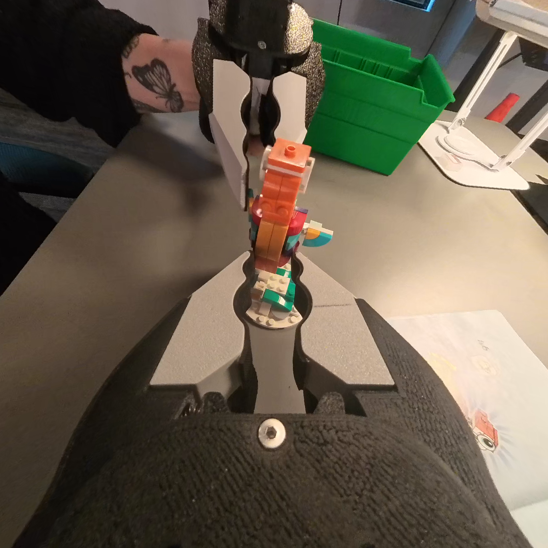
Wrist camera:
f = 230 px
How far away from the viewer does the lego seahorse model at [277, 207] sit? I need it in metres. 0.113 m
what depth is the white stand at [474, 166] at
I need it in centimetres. 39.9 cm
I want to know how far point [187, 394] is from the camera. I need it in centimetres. 6.2 cm
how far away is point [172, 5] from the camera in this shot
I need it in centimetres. 186.7 cm
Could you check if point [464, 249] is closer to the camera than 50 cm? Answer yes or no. Yes
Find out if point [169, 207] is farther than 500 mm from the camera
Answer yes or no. No
